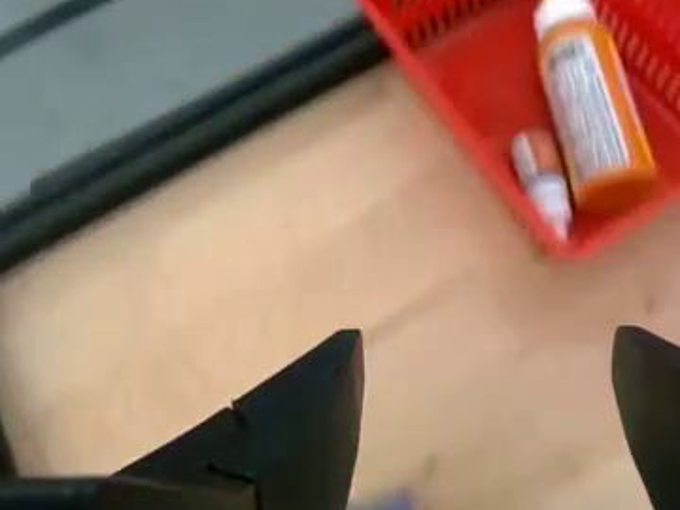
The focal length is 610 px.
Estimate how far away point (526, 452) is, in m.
0.239
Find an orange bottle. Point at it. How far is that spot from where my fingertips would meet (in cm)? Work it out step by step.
Where the fingertips would meet: pixel (484, 349), depth ≈ 11.0 cm
Orange bottle: pixel (601, 135), depth ≈ 24.2 cm
Forward = object depth - fingertip depth = 24.2 - 11.0 = 13.2 cm
Right of the fingertips ≈ 5.9 cm
Down from the fingertips ≈ -6.2 cm
Total distance = √(forward² + right² + down²) = √(13.2² + 5.9² + (-6.2)²) = 15.7 cm
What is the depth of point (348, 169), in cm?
28.7
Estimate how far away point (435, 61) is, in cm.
29.8
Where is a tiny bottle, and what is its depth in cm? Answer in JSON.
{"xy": [533, 148], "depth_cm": 26.0}
